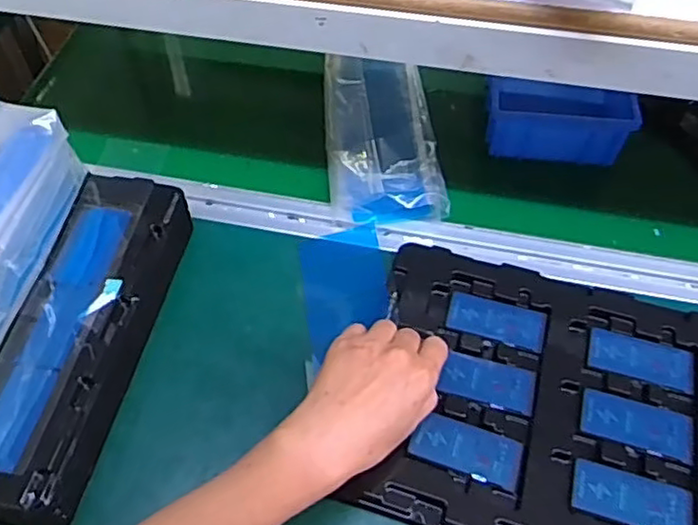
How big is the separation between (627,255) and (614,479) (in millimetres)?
213

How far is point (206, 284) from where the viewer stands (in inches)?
22.39

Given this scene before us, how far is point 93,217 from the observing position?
574mm

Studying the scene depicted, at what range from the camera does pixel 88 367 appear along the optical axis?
46.7cm

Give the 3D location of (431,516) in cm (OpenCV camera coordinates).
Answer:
(5.5, 17.0, 44.9)

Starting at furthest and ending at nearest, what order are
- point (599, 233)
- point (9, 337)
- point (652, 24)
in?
point (599, 233) → point (9, 337) → point (652, 24)

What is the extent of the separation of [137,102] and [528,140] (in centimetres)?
58.3

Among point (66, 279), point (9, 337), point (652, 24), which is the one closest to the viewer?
point (652, 24)

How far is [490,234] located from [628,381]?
0.174 metres

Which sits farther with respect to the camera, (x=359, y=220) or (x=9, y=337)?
(x=359, y=220)

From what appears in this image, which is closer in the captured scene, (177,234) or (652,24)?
(652,24)

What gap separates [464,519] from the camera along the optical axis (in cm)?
44.4

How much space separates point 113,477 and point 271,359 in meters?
0.144

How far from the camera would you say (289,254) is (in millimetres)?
588

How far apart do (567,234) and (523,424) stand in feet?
0.692

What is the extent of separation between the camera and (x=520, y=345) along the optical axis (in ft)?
1.704

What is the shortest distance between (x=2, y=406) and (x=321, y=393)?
9.53 inches

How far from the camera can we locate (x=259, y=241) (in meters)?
0.597

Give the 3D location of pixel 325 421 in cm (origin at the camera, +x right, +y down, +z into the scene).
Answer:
(-1.5, 9.8, 40.8)

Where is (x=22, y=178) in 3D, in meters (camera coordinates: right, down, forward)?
(-0.242, -0.063, 0.477)

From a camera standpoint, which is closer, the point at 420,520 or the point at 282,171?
the point at 420,520

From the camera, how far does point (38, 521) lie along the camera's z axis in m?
0.441

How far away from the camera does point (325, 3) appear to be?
447mm
